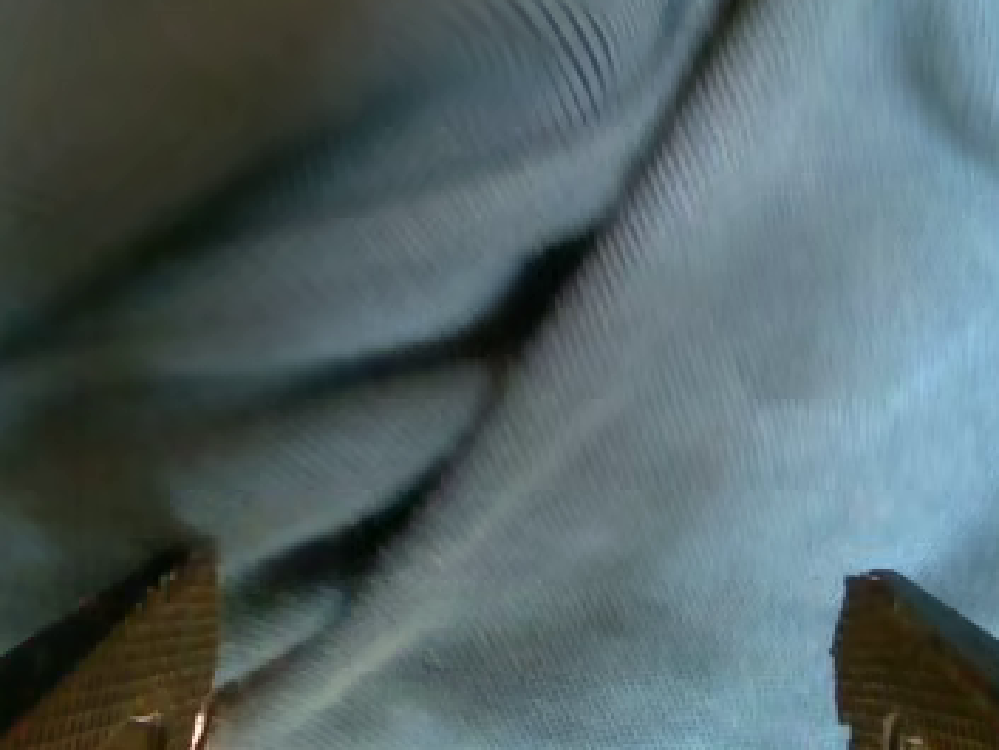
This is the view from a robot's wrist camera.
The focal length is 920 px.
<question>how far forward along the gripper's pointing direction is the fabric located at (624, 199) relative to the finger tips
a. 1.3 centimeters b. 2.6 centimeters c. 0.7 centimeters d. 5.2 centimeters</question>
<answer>d</answer>
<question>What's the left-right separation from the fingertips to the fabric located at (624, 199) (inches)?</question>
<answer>Right by 0.5 inches.</answer>
